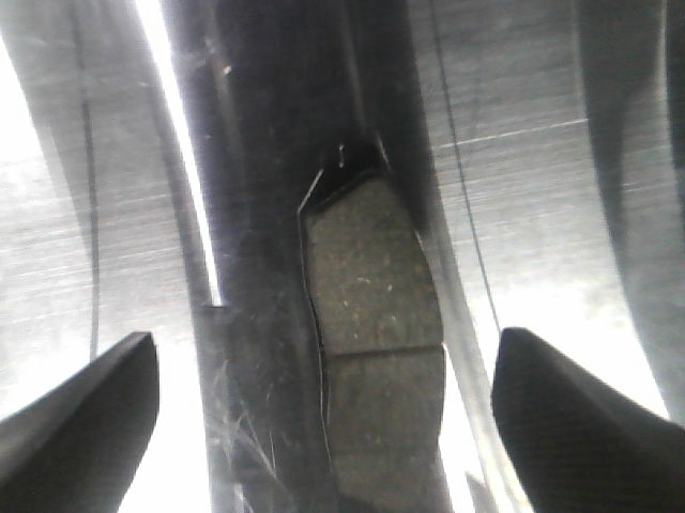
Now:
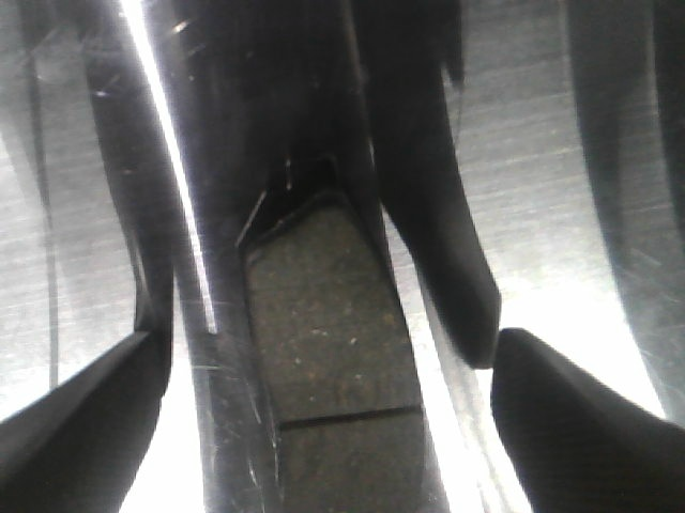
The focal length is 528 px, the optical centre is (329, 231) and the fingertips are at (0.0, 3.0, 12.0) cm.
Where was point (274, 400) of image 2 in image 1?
[325, 336]
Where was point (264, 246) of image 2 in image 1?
[322, 209]
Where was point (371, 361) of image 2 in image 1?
[404, 305]
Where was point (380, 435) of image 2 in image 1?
[410, 369]
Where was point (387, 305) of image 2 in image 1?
[419, 258]
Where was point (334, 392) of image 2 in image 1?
[373, 331]
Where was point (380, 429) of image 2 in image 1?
[410, 364]
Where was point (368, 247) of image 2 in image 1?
[404, 211]
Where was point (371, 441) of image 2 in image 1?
[403, 375]
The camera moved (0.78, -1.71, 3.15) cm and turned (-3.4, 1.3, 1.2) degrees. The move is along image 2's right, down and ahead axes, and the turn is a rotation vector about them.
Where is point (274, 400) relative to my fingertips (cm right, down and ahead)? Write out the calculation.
Same point in image 1: (325, 336)
Lens distortion: small
Corrected for the turn = (325, 336) rotated by (3.4, -1.3, -1.2) degrees = (315, 304)
Parallax in y = 304 - 400 = -96 px
Pixels from centre = 304 - 231 = 73 px
Depth = (focal length * move down - pixels from centre * move ahead) / parallax = (528 * (-1.71) - 73 * 3.15) / (-96) = (-902.88 - 229.95) / (-96) = -1132.83 / (-96) = 11.8 cm
Right of the camera = (x - centre x) * depth / focal length = (274 - 329) * 11.8 / 528 = -1.2 cm
Down from the camera = (y - centre y) * depth / focal length = (400 - 231) * 11.8 / 528 = 3.8 cm
From the fingertips = (right, down, depth) - fingertips = (-1.2, 3.8, 11.8) - (0.0, 3.0, 12.0) = (-1.2, 0.8, -0.2) cm
Would closing now pinch that exact spot? yes
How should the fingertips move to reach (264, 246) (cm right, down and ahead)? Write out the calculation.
Same point in image 1: (322, 209)
Lens distortion: small
Corrected for the turn = (322, 209) rotated by (3.4, -1.3, -1.2) degrees = (309, 178)
Parallax in y = 178 - 246 = -68 px
Pixels from centre = 178 - 231 = -53 px
Depth = (focal length * move down - pixels from centre * move ahead) / parallax = (528 * (-1.71) - (-53) * 3.15) / (-68) = (-902.88 - (-166.95)) / (-68) = -735.93 / (-68) = 10.8 cm
Right of the camera = (x - centre x) * depth / focal length = (264 - 329) * 10.8 / 528 = -1.3 cm
Down from the camera = (y - centre y) * depth / focal length = (246 - 231) * 10.8 / 528 = 0.3 cm
From the fingertips = (right, down, depth) - fingertips = (-1.3, 0.3, 10.8) - (0.0, 3.0, 12.0) = (-1.3, -2.7, -1.2) cm
Would closing now pinch that exact spot? no
